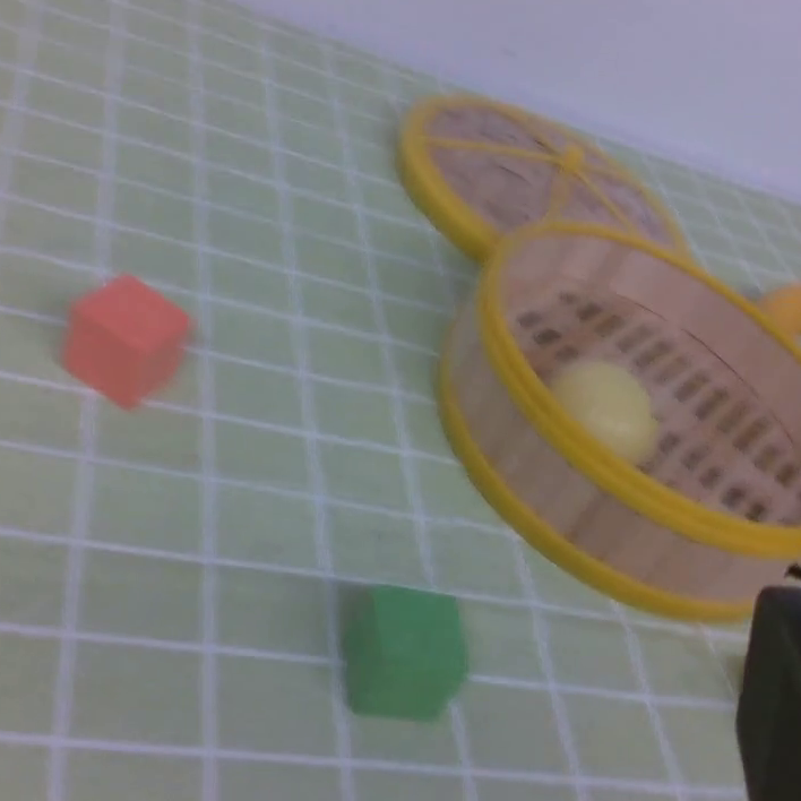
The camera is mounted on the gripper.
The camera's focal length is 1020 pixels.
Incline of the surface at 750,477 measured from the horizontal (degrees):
2
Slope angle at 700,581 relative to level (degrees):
90
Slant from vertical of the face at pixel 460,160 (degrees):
74
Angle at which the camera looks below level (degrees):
38
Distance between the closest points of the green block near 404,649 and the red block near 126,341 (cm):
13
